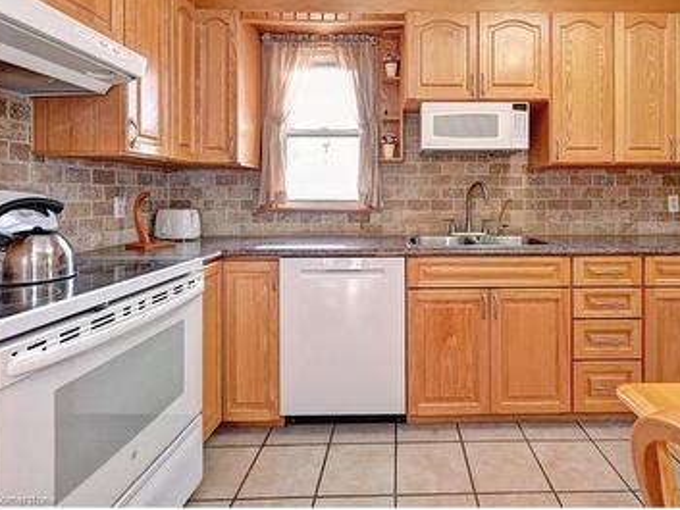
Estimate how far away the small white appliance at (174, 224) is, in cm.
265.2
